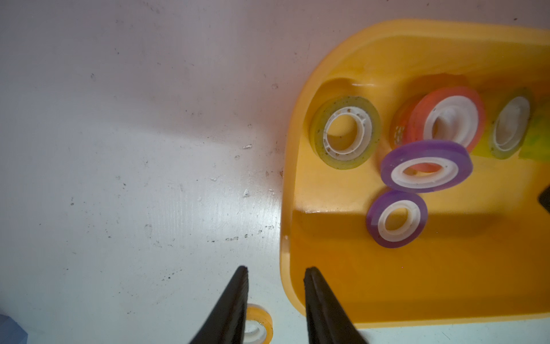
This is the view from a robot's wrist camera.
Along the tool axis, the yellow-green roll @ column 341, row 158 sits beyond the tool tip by 7 centimeters.
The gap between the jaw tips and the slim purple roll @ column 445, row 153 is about 14 centimeters.
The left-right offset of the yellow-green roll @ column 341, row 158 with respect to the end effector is 5 centimeters right.
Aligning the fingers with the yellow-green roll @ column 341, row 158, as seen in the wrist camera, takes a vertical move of 3 centimeters up.
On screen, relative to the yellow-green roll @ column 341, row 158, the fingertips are lower.
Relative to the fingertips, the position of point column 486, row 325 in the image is lower.
